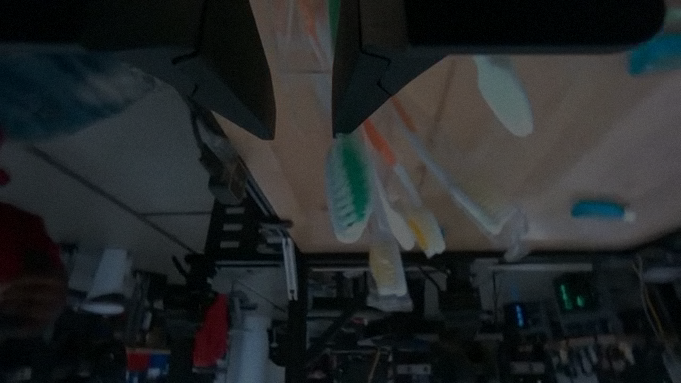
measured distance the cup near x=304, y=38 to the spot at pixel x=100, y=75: 24 in
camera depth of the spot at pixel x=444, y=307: 29 in
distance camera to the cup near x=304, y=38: 10 in
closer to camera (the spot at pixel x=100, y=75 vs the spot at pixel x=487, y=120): the spot at pixel x=487, y=120
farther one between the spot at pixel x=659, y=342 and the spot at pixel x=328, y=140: the spot at pixel x=659, y=342
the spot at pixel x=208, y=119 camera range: 14 in
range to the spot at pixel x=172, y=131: 69 in
